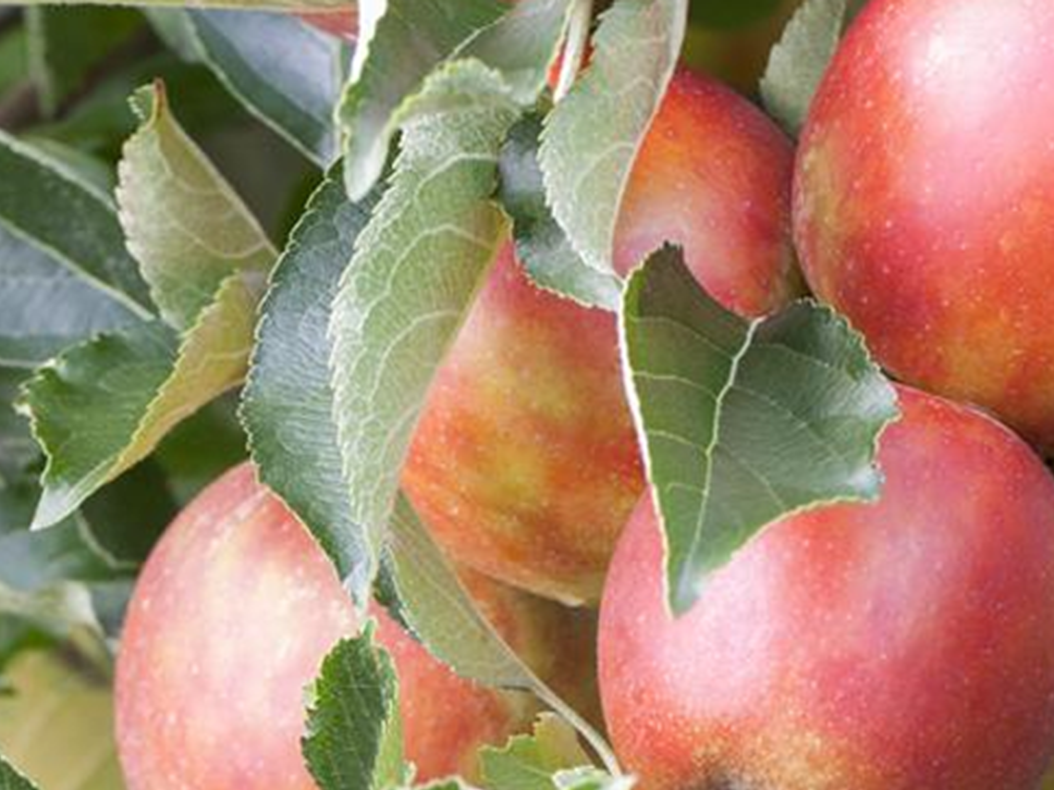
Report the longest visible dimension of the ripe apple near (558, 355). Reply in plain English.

My estimate is 7.5cm.

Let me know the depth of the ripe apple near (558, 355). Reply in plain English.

The ripe apple near (558, 355) sits about 55.0cm away.

